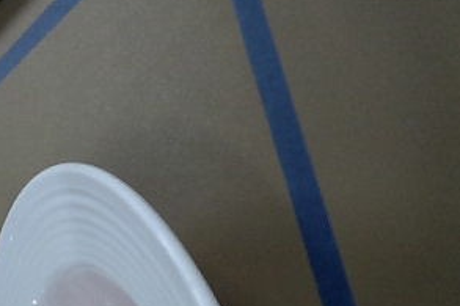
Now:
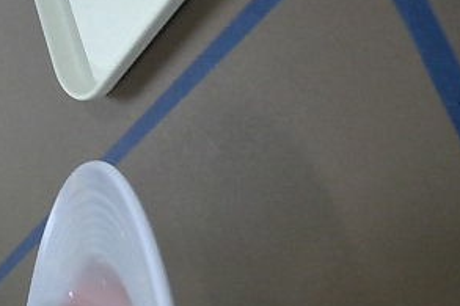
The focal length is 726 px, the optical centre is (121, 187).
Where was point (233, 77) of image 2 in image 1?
[77, 32]
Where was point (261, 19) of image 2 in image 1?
out of view
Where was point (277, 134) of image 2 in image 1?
[111, 94]
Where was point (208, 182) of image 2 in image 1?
[47, 140]
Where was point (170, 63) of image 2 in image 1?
[23, 12]
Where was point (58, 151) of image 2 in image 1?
out of view
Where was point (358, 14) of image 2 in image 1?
out of view
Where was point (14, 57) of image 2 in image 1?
out of view
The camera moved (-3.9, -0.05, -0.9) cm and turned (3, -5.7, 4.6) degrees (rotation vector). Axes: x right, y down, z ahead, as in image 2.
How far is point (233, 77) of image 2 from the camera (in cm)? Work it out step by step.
Same point in image 1: (77, 32)
Lens distortion: small
Corrected for the turn = (77, 32) rotated by (-3, 5.7, -4.6) degrees = (139, 73)
Disparity in x = 139 - 233 = -94 px
Pixels from centre = 139 - 121 = 18 px
Depth = (focal length · move right - pixels from centre · move ahead) / disparity = (726 · (-3.9) - 18 · (-0.9)) / (-94) = (-2831.4 - (-16.2)) / (-94) = -2815.2 / (-94) = 29.9 cm
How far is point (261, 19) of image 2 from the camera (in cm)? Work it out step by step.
Same point in image 1: out of view, so can't triangulate
Depth ≈ 28.1 cm
